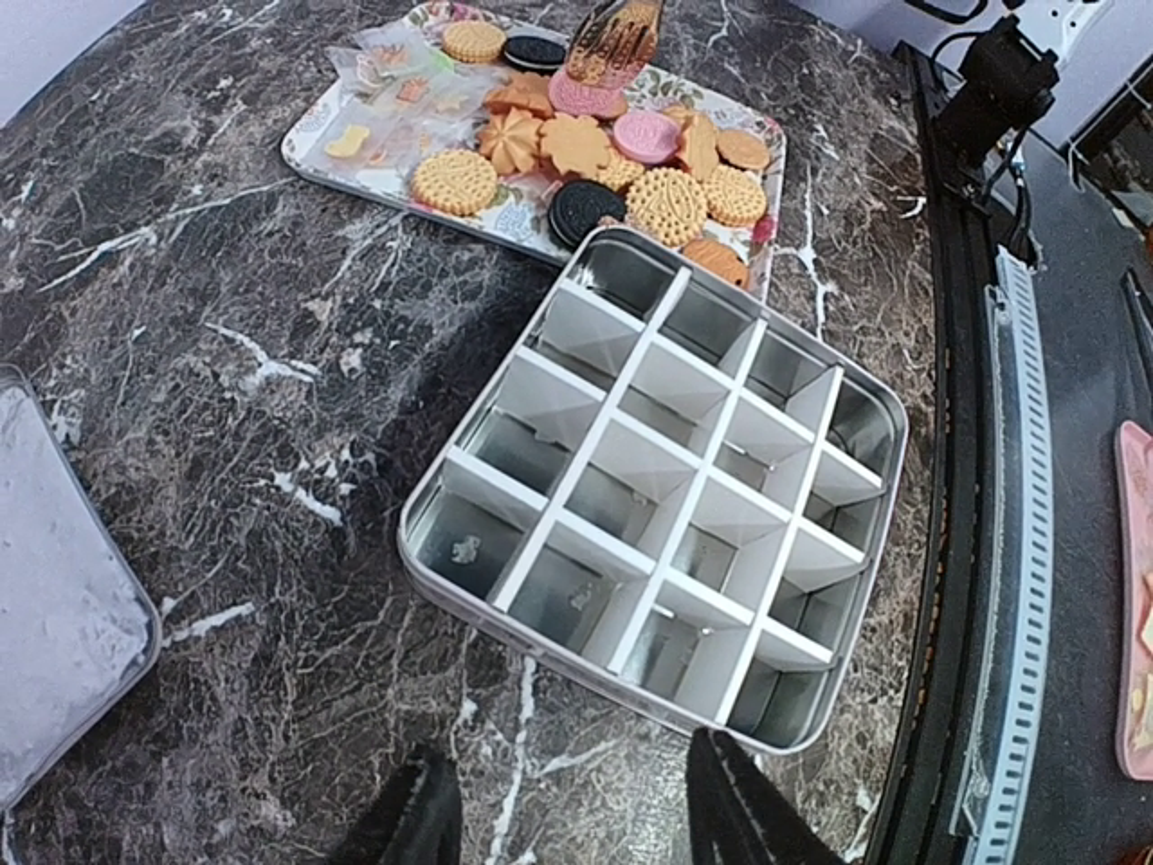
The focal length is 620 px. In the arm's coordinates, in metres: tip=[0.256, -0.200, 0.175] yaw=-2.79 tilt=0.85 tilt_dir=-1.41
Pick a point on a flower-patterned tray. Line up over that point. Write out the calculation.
Flower-patterned tray: at (514, 220)
Where the gripper would land: (490, 719)
Gap right in the picture ≈ 0.003 m
Gap up in the picture ≈ 0.255 m
Picture right, in the arm's axes = (cos(yaw), sin(yaw)) = (cos(-2.79), sin(-2.79)) = (-0.939, -0.344)
Picture up, in the arm's axes = (-sin(yaw), cos(yaw)) = (0.344, -0.939)
Move = gap right · picture right + gap up · picture up = 0.003 · (-0.939, -0.344) + 0.255 · (0.344, -0.939) = (0.085, -0.240) m
New position = tip + move = (0.256, -0.200) + (0.085, -0.240) = (0.341, -0.440) m
Length of the move = √(0.085² + (-0.240)²) = 0.255 m
Lined up to begin with (within 0.02 m)? 0.255 ≥ 0.02, so no
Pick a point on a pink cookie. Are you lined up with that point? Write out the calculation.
Pink cookie: at (645, 136)
Where the gripper would land: (490, 719)
Gap right in the picture ≈ 0.079 m
Gap up in the picture ≈ 0.320 m
Picture right, in the arm's axes = (cos(yaw), sin(yaw)) = (cos(-2.79), sin(-2.79)) = (-0.939, -0.344)
Picture up, in the arm's axes = (-sin(yaw), cos(yaw)) = (0.344, -0.939)
Move = gap right · picture right + gap up · picture up = 0.079 · (-0.939, -0.344) + 0.320 · (0.344, -0.939) = (0.036, -0.328) m
New position = tip + move = (0.256, -0.200) + (0.036, -0.328) = (0.292, -0.528) m
Length of the move = √(0.036² + (-0.328)²) = 0.330 m
Lined up (within 0.02 m)? 0.330 ≥ 0.02, so no
